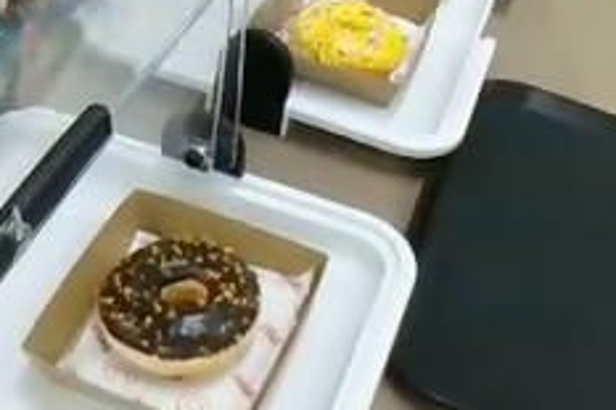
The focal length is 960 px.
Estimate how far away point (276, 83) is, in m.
0.665
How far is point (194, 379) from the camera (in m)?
0.525
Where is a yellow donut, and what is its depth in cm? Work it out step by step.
Location: (355, 35)
Edge pixels: (293, 24), (405, 43)
Size in the image = √((405 - 293)² + (43 - 24)²) = 114 px
Real size ≈ 9.1 cm
Distance from the camera = focal length × real size / size in the image = 960 × 9.1 / 114 = 76.6 cm
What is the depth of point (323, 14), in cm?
75.1
